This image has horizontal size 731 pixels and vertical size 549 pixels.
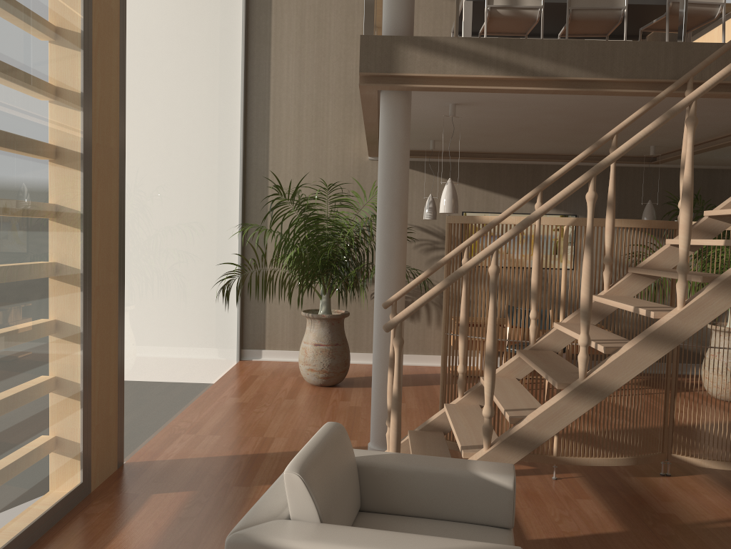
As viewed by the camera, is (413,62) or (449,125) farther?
(449,125)

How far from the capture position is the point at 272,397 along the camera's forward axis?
19.0 feet

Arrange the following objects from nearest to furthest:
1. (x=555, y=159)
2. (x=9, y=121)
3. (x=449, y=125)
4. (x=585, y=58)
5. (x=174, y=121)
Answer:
(x=9, y=121) < (x=585, y=58) < (x=174, y=121) < (x=449, y=125) < (x=555, y=159)

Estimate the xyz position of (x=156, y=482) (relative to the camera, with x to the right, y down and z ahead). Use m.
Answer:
(-1.24, 1.23, 3.76)

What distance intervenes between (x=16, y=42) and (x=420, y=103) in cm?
273

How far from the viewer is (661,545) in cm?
315

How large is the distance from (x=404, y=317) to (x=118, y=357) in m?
2.02

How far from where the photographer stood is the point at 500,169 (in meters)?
7.28

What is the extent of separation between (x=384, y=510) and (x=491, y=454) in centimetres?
61

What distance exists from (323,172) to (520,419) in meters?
4.92

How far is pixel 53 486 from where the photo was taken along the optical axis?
317 cm

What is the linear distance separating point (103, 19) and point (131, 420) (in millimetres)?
2481

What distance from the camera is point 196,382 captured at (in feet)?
18.7

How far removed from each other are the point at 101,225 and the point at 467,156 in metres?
4.61

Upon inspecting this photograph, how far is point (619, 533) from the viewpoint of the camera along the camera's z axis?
3265mm

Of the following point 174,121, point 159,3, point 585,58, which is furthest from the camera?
point 174,121

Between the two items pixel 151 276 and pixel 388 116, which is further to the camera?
pixel 151 276

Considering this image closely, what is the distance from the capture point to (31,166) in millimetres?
2874

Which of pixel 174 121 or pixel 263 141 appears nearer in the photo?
pixel 174 121

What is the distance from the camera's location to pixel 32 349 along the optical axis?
9.62 ft

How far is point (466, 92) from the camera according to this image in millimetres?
4275

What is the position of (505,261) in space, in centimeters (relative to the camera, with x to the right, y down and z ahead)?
(88, -8, 398)

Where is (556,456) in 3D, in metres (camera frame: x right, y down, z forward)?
(1.20, 1.14, 3.97)
